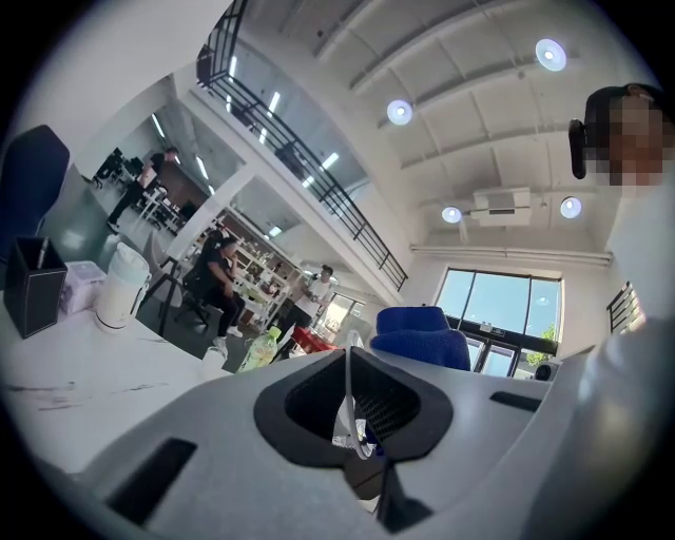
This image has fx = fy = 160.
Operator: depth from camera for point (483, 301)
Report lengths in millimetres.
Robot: 3538 mm
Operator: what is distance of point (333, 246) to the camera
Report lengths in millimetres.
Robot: 3486 mm
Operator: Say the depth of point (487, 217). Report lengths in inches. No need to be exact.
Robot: 130 in
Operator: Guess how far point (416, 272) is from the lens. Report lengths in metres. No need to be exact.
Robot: 5.36 m
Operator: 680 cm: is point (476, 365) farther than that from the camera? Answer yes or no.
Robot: no
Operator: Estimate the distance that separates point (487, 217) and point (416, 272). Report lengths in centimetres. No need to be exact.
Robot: 285 cm
